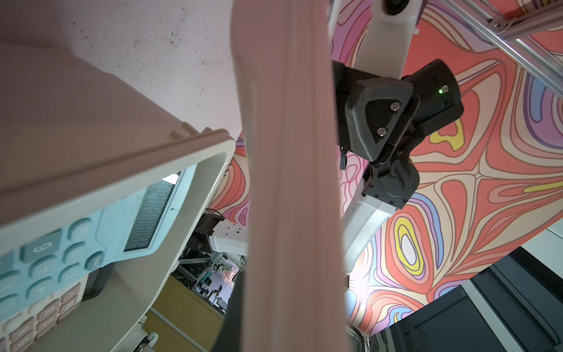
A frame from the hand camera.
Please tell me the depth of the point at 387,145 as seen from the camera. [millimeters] 208 mm
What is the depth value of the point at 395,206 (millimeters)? 298 mm
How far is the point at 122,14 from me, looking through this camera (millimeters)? 172 mm
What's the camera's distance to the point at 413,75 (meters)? 0.249 m
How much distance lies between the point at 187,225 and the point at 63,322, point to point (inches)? 7.0 in
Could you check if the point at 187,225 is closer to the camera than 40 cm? Yes
